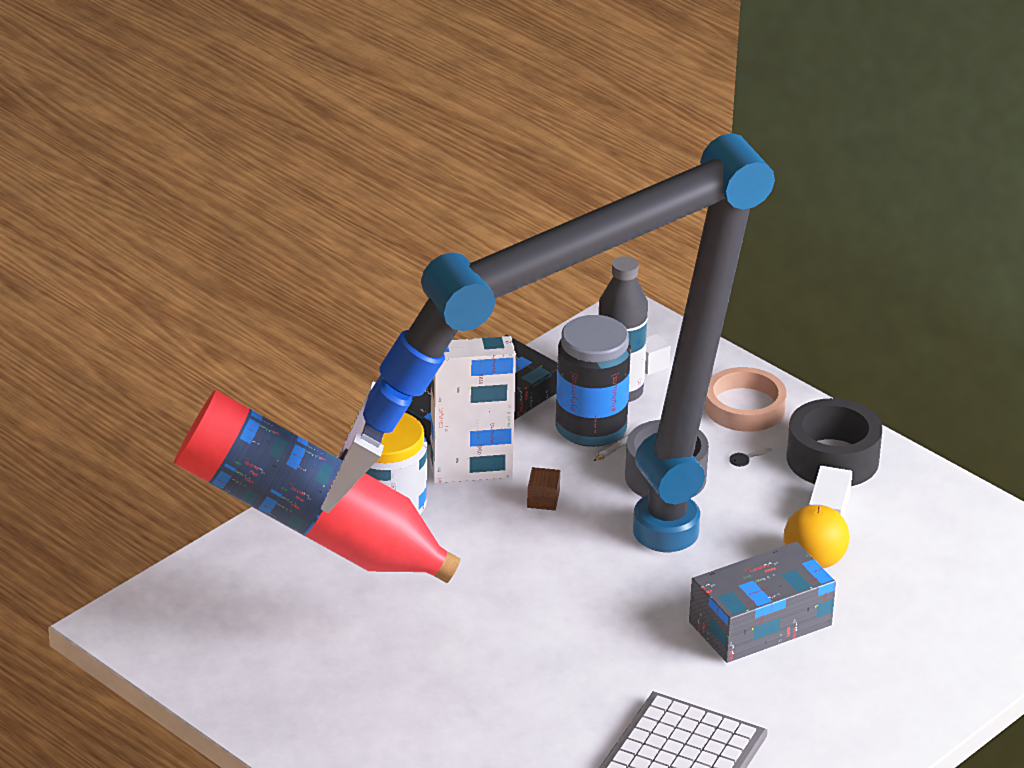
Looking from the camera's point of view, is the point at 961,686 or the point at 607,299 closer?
the point at 961,686

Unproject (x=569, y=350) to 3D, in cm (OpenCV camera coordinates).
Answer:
(6.5, -3.8, 390.8)

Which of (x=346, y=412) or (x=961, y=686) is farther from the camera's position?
(x=346, y=412)

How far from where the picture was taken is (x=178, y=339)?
541.1 cm

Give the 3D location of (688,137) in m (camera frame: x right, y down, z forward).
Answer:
(0.302, -0.421, 5.922)

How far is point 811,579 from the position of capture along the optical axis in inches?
145.26

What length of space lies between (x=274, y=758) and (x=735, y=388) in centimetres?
82.6

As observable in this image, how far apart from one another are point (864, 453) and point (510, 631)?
1.582 feet

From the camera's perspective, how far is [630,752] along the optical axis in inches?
139.05

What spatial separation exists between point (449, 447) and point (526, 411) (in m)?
0.167

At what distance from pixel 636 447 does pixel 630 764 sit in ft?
1.698

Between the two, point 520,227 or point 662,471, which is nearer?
point 662,471

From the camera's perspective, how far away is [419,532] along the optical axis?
360.4cm

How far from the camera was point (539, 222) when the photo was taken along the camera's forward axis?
5.699 meters

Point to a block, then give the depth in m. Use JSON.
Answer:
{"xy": [656, 354], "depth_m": 4.080}

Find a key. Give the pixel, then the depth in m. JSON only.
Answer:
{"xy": [744, 458], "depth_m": 3.958}

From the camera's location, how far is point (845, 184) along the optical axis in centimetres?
418.8

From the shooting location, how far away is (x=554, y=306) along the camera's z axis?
5.505 meters

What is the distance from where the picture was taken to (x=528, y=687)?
11.923 ft
